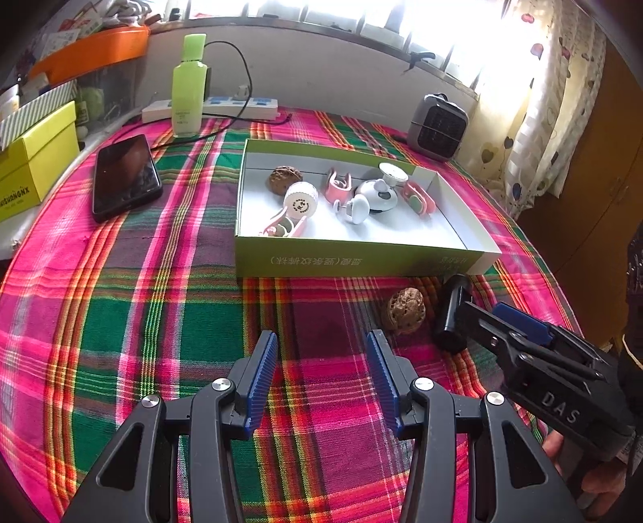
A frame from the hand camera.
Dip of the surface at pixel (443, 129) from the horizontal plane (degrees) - 84 degrees
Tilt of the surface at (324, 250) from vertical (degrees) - 2 degrees
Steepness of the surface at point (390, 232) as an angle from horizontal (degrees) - 1 degree
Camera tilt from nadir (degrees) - 44 degrees
